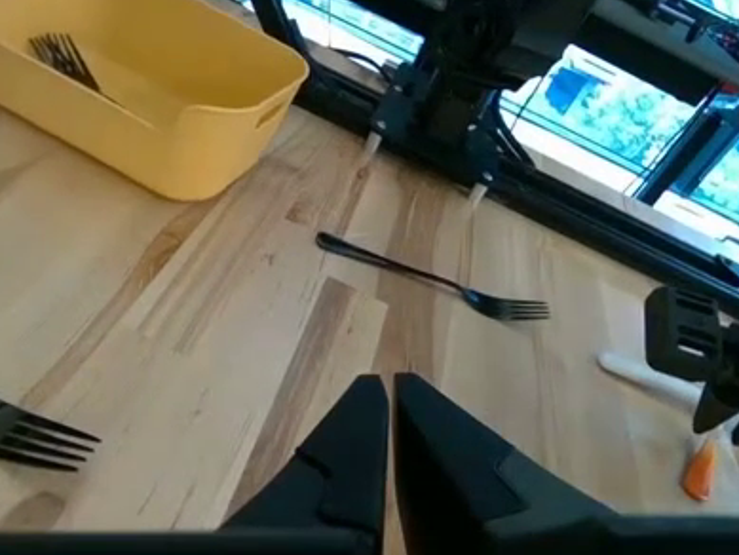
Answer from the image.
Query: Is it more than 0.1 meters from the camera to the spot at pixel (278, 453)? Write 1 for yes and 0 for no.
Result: 1
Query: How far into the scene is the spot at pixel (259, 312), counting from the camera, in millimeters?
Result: 350 millimeters
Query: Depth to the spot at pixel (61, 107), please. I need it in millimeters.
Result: 355 millimeters
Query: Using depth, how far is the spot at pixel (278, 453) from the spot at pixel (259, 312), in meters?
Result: 0.092 meters
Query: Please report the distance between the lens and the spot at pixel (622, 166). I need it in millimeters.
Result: 3171 millimeters
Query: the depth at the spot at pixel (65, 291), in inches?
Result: 11.9 inches
